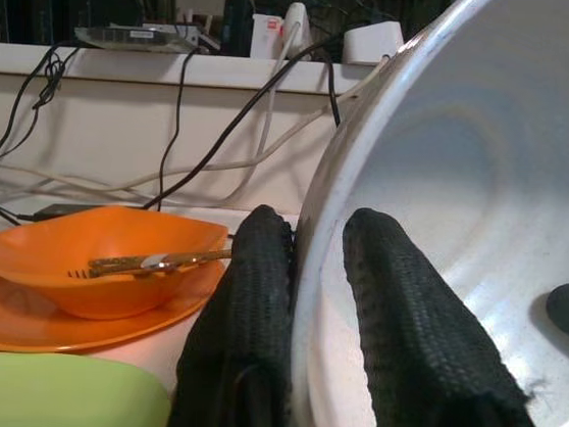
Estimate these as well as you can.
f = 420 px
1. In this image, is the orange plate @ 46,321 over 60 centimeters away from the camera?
No.
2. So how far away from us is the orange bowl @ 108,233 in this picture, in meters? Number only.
0.428
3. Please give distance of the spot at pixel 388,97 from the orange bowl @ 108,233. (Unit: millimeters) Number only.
414
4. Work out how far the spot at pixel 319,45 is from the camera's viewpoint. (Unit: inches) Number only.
20.0
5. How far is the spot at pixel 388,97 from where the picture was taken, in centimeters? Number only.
6.8
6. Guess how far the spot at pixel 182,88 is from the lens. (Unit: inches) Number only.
20.8
